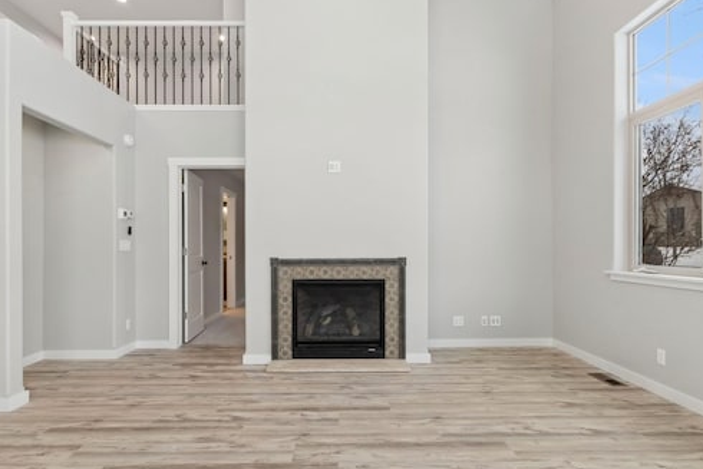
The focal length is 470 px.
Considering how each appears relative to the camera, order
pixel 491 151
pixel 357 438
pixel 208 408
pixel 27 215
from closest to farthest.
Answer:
pixel 357 438 < pixel 208 408 < pixel 27 215 < pixel 491 151

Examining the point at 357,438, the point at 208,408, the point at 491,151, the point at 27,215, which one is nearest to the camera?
the point at 357,438

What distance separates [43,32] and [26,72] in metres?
6.87

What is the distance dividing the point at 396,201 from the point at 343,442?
2.59 meters

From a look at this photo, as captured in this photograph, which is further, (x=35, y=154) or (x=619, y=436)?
(x=35, y=154)

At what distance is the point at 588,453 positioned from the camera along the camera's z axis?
8.48 feet

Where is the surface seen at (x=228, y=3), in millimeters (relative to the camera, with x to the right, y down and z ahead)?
(-1721, -3231, 6624)

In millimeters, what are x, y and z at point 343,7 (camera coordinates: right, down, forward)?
(-81, -2274, 4768)

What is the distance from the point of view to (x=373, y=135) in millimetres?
4744

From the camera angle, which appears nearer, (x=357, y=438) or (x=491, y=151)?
(x=357, y=438)

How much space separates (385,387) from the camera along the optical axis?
3.84m

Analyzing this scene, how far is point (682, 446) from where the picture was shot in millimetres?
2692

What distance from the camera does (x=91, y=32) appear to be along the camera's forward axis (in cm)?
793

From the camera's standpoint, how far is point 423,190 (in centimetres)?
473

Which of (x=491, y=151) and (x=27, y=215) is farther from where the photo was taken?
(x=491, y=151)

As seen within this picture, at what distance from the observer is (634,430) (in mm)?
2919

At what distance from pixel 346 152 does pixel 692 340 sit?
128 inches

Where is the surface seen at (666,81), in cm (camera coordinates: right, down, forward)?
(256, -124, 387)

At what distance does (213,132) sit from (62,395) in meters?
3.11

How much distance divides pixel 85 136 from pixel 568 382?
5.00 m

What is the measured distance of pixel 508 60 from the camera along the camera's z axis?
5487 mm

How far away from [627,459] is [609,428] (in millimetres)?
470

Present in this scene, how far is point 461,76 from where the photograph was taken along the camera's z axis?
5.46 metres
